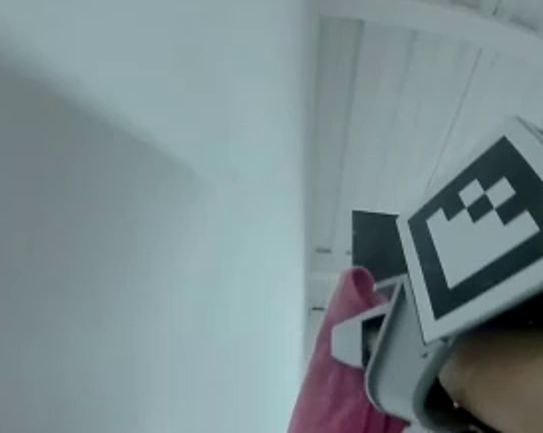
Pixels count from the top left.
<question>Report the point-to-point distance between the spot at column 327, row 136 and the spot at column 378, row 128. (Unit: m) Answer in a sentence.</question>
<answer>Measured in 3D, the distance from the spot at column 327, row 136 to the spot at column 378, row 128 is 0.29 meters.</answer>
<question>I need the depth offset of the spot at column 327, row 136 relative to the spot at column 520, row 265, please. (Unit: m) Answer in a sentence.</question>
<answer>In this image, the spot at column 327, row 136 is behind the spot at column 520, row 265 by roughly 1.64 meters.</answer>
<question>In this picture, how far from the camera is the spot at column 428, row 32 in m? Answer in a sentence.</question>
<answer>The spot at column 428, row 32 appears at a camera distance of 1.18 meters.</answer>
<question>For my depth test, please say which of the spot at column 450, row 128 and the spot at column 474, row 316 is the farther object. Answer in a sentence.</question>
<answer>Between the spot at column 450, row 128 and the spot at column 474, row 316, the one lying at greater depth is the spot at column 450, row 128.</answer>
